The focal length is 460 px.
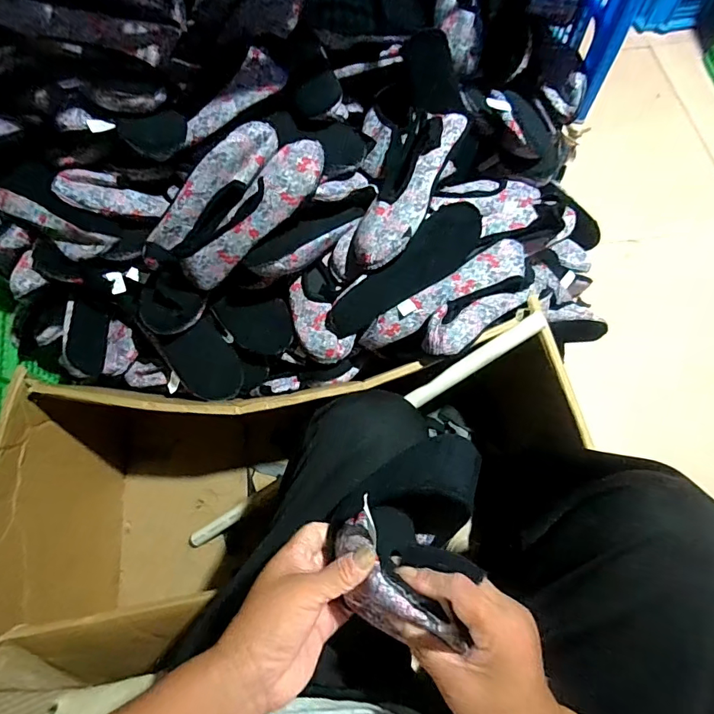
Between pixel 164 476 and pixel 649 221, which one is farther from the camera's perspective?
pixel 649 221

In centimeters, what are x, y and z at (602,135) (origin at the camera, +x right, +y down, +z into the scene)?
(75.8, -68.6, 145.3)

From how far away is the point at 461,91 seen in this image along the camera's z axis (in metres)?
0.73

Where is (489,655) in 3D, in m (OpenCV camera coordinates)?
(0.080, 0.182, 0.280)

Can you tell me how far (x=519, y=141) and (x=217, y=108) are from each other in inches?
18.11

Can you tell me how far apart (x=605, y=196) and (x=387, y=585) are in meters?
1.56

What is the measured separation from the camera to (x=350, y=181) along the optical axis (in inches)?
27.12

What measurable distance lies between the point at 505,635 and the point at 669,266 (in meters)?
1.42

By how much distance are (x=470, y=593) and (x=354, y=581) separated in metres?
0.08

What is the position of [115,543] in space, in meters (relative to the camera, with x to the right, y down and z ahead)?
(-0.417, 0.322, 0.774)

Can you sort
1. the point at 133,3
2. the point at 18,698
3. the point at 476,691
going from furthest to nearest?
the point at 133,3, the point at 18,698, the point at 476,691

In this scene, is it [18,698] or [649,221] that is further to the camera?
[649,221]

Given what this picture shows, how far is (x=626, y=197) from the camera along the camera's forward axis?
4.762 ft

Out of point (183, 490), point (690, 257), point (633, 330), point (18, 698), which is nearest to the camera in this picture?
point (18, 698)

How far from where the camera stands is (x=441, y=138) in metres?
0.66

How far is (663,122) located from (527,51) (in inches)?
33.84

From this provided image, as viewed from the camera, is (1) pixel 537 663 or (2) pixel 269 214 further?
(2) pixel 269 214

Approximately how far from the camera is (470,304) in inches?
24.81

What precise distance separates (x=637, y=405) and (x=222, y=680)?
4.902 ft

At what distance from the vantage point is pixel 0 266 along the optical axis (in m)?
0.70

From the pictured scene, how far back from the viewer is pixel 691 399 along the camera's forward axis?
1.29 m

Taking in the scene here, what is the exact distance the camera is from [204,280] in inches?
26.21

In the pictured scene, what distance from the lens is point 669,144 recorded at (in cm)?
132.9
